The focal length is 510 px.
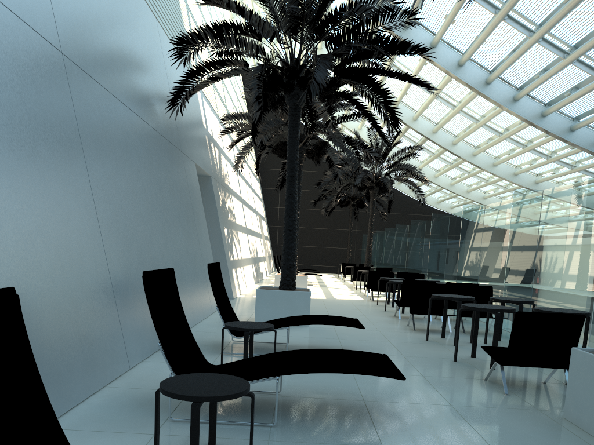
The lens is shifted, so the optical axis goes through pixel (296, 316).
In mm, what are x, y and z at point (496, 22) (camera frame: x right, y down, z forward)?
(4711, -6949, 11956)

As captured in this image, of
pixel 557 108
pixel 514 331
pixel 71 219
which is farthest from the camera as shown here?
pixel 557 108

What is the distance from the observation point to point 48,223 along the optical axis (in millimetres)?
4209

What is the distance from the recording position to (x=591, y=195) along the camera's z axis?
733 centimetres

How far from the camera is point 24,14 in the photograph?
4.39 m

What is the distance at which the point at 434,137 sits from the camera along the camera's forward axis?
68.3 feet

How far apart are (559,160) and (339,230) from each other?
17.1 m

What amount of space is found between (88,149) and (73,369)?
8.16 feet

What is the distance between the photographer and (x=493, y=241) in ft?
36.2

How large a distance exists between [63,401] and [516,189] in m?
8.03

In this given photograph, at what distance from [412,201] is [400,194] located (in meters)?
0.90

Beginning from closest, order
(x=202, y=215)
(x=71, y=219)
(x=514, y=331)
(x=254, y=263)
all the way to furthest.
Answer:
(x=71, y=219)
(x=514, y=331)
(x=202, y=215)
(x=254, y=263)

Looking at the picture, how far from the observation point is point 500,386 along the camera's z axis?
5.57 m

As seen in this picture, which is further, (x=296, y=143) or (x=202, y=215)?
(x=202, y=215)

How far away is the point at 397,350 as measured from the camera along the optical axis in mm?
7422

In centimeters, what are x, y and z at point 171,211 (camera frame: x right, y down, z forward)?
(-209, -175, 845)

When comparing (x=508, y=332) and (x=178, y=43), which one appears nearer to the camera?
(x=178, y=43)

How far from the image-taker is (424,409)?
180 inches

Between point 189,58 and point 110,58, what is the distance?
275 cm

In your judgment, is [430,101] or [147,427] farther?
[430,101]

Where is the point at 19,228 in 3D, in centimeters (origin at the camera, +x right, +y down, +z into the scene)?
(-206, -66, 376)

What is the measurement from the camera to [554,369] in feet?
18.4

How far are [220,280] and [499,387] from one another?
3.87 metres
